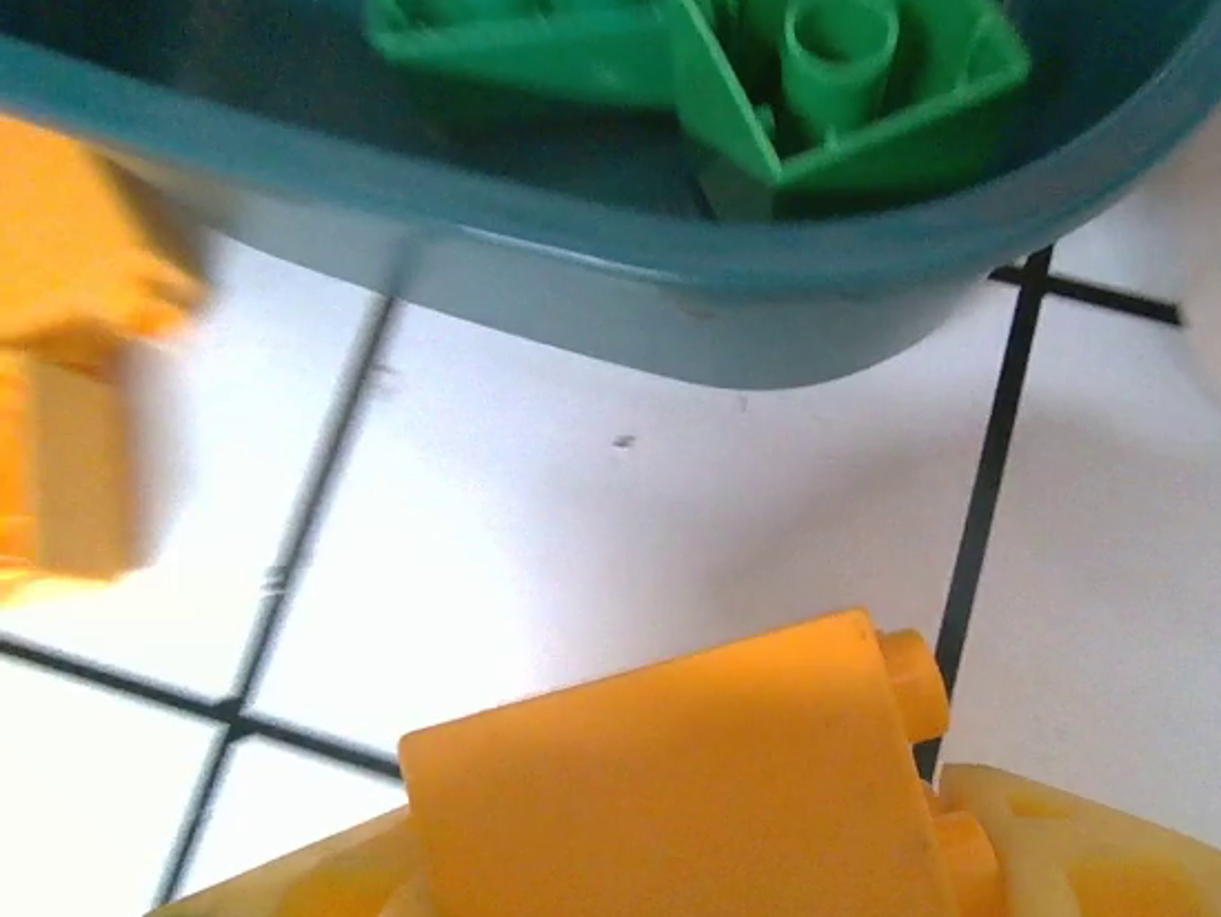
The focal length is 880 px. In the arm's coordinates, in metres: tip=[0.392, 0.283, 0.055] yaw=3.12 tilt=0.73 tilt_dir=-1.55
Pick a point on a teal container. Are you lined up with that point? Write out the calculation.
Teal container: at (234, 78)
Where the gripper would land if it went straight down: (737, 807)
Offset right in the image ≈ -0.082 m
Offset up in the image ≈ 0.116 m
Image right, in the arm's axes = (cos(yaw), sin(yaw)) = (cos(3.12), sin(3.12)) = (-1.000, 0.022)
Image up, in the arm's axes = (-sin(yaw), cos(yaw)) = (-0.022, -1.000)
Move = offset right × image right + offset up × image up = -0.082 × (-1.000, 0.022) + 0.116 × (-0.022, -1.000) = (0.079, -0.118) m
New position = tip + move = (0.392, 0.283) + (0.079, -0.118) = (0.471, 0.165) m
Distance to move = √(0.079² + (-0.118)²) = 0.142 m
Lined up (within 0.02 m)? 0.142 ≥ 0.02, so no
